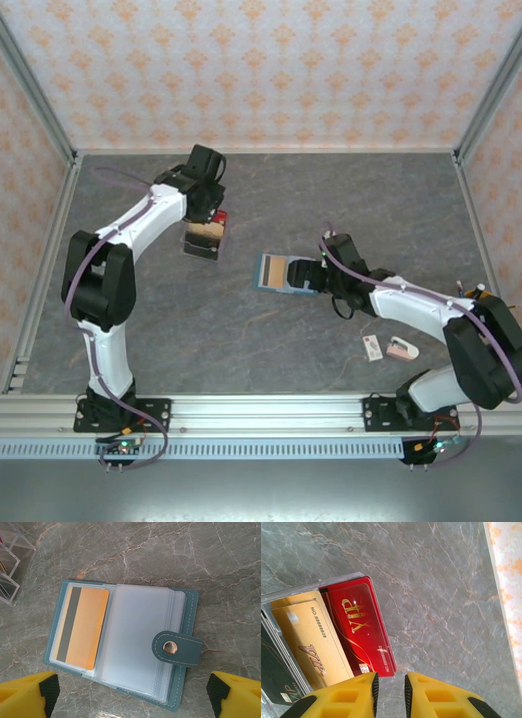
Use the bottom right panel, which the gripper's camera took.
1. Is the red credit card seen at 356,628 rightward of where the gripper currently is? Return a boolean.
False
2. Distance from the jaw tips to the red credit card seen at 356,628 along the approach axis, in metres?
Approx. 0.045 metres
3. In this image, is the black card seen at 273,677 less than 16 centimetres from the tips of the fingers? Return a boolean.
True
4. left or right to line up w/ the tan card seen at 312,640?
Left
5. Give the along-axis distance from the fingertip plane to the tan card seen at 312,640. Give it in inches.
Approx. 1.4 inches
